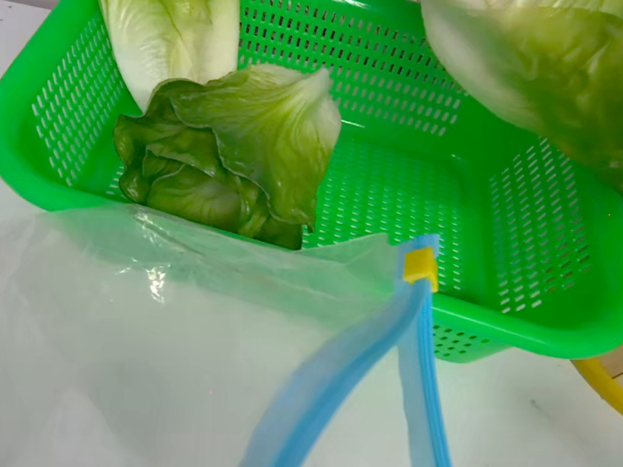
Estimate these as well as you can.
From the camera, how far is point (93, 12)?

0.342 metres

So which is further, point (432, 21) or point (457, 187)?

Point (457, 187)

what depth is point (392, 230) at

0.416 metres

